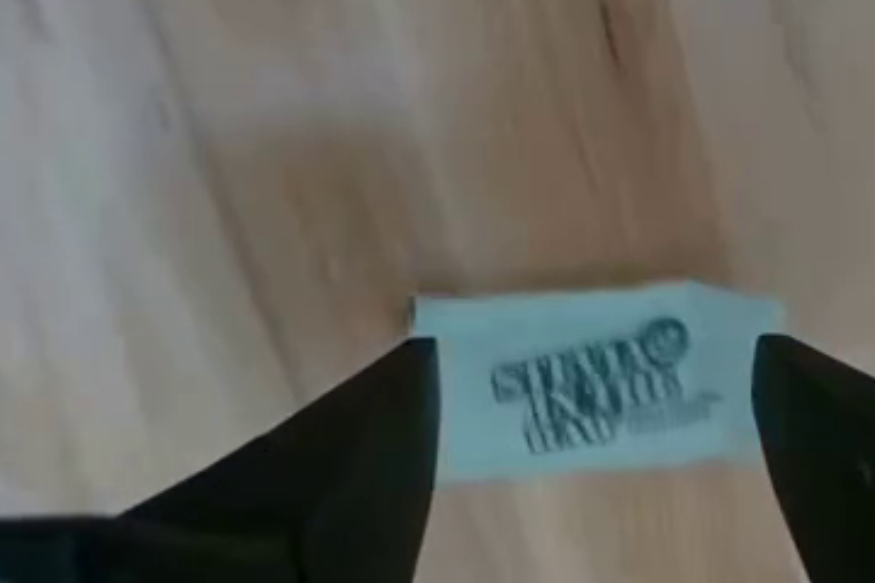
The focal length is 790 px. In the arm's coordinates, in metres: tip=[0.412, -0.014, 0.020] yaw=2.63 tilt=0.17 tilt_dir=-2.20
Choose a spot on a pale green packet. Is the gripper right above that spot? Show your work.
Pale green packet: at (594, 377)
Going straight down, the gripper lands at: (592, 327)
Gap right in the picture ≈ 0.000 m
Gap up in the picture ≈ -0.009 m
Picture right, in the arm's axes = (cos(yaw), sin(yaw)) = (cos(2.63), sin(2.63)) = (-0.872, 0.490)
Picture up, in the arm's axes = (-sin(yaw), cos(yaw)) = (-0.490, -0.872)
Move = gap right × picture right + gap up × picture up = 0.000 × (-0.872, 0.490) + (-0.009) × (-0.490, -0.872) = (0.004, 0.008) m
Goal = tip + move = (0.412, -0.014) + (0.004, 0.008) = (0.416, -0.006) m
Distance to move = √(0.004² + 0.008²) = 0.009 m
Lined up (within 0.02 m)? 0.009 < 0.02, so yes
